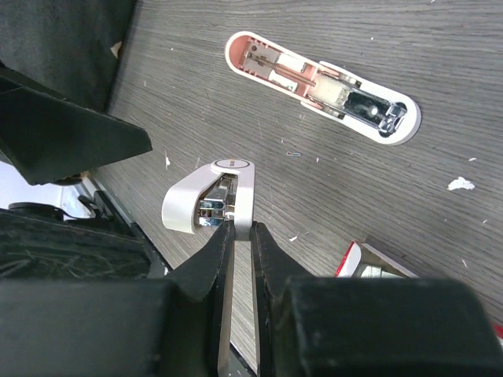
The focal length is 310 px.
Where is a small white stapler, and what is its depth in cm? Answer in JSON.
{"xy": [215, 194], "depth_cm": 15.0}
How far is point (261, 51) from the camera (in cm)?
16.9
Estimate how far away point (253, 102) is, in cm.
25.1
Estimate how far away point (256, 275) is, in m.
0.085
